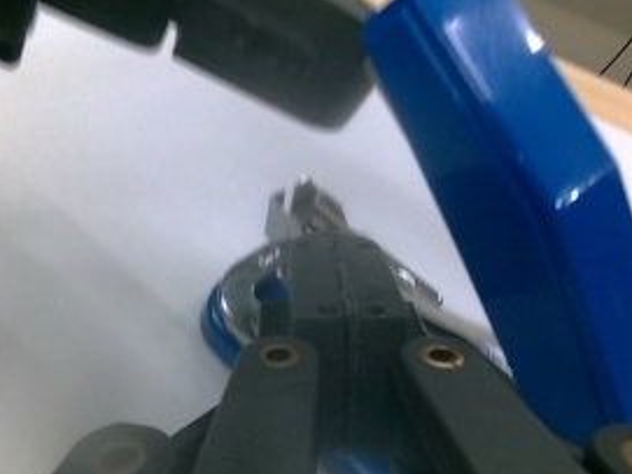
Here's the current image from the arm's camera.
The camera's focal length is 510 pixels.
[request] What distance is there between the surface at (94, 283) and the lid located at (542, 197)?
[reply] 126 mm
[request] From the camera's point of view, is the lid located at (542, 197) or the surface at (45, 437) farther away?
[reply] the surface at (45, 437)
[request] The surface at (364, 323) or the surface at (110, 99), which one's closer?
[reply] the surface at (364, 323)
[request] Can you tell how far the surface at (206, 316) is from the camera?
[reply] 142 mm
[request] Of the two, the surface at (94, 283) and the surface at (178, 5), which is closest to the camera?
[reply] the surface at (178, 5)
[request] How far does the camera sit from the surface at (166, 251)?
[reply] 164 mm
